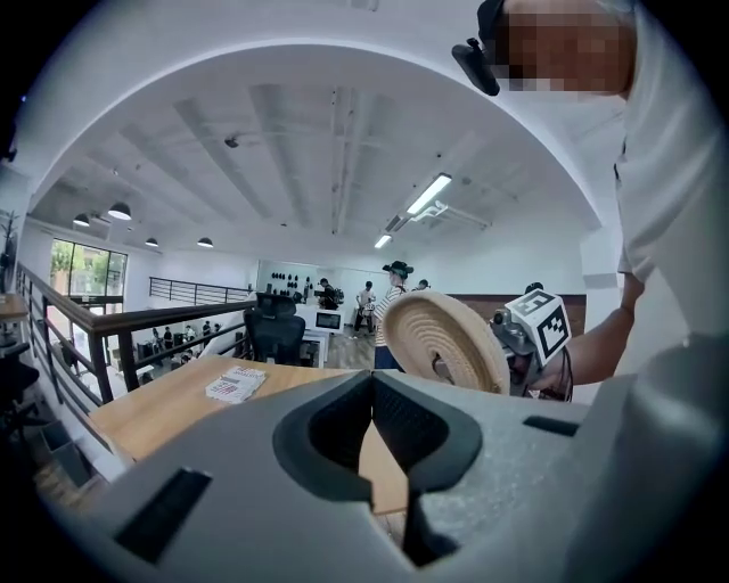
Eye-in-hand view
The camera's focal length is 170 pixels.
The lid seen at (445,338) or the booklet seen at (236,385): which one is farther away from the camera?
The booklet.

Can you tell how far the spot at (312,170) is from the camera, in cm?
293.9 cm.

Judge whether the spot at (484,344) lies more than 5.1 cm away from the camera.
Yes.

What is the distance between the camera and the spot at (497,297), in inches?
103.9 in.

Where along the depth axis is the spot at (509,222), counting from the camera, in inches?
92.8 in.

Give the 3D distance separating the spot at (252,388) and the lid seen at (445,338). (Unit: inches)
30.9 in.

